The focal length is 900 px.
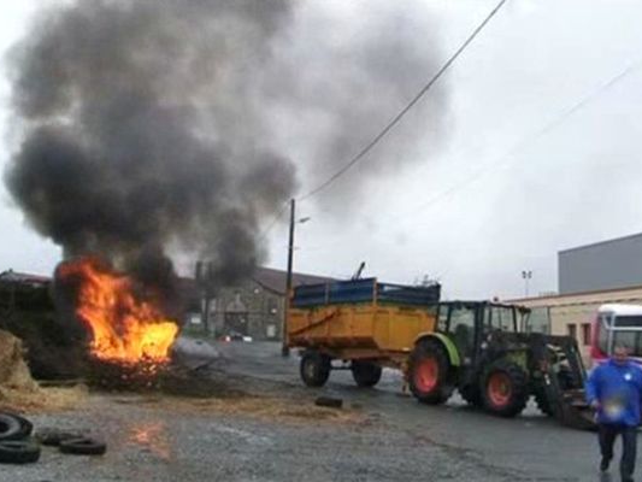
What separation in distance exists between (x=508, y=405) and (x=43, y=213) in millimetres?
11656

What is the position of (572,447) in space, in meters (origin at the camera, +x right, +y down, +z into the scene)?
(3.57, 2.93, 12.79)

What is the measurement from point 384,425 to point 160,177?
940cm

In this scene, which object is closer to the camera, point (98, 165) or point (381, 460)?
point (381, 460)

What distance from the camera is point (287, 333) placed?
24.8 m

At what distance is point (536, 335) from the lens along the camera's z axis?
55.4 ft

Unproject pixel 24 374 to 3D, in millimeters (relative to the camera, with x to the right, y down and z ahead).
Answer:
(-5400, 2426, 16262)

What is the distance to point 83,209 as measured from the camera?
2115 cm

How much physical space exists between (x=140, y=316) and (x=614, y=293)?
83.8 ft

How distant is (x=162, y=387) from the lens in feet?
61.0

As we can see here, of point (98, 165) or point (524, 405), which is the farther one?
point (98, 165)

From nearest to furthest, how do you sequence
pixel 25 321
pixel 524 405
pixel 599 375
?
pixel 599 375
pixel 524 405
pixel 25 321

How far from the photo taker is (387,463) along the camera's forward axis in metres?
10.2

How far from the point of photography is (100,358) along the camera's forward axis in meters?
19.2

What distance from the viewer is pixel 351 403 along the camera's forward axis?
60.8 ft

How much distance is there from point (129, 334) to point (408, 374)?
658 centimetres

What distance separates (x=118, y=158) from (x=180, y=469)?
41.5ft

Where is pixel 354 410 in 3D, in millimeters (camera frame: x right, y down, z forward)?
(631, 3167, 16793)

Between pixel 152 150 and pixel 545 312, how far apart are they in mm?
9493

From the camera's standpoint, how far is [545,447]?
1263 centimetres

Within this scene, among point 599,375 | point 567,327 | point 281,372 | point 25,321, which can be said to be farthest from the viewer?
point 567,327

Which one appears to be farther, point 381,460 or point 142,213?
point 142,213

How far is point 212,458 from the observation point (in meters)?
10.0
